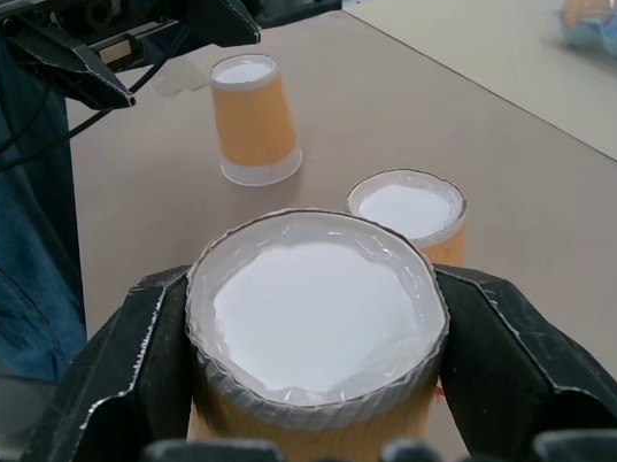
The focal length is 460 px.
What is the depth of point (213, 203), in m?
0.36
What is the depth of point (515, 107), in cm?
41.1
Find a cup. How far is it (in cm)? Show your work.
Position in the image: (256, 133)
Endpoints: (248, 54), (264, 184)
Span in the image = sqrt((264 - 248)**2 + (184 - 54)**2) = 131 px
Physical span ~ 10.1 cm
Distance = focal length * physical span / span in the image = 460 * 10.1 / 131 = 35.5 cm
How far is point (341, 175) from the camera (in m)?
0.37
